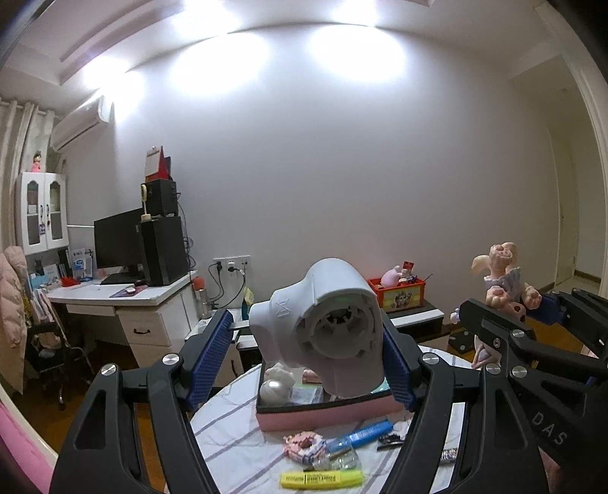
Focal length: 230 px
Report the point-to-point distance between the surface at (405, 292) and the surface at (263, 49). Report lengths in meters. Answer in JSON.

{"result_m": 1.90}

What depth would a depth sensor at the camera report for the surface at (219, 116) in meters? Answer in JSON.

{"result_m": 1.28}

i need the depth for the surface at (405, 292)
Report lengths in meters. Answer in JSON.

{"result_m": 1.25}

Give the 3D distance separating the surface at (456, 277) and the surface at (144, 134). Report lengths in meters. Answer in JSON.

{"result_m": 2.56}

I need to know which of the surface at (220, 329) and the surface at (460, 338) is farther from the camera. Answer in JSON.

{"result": "surface at (460, 338)"}

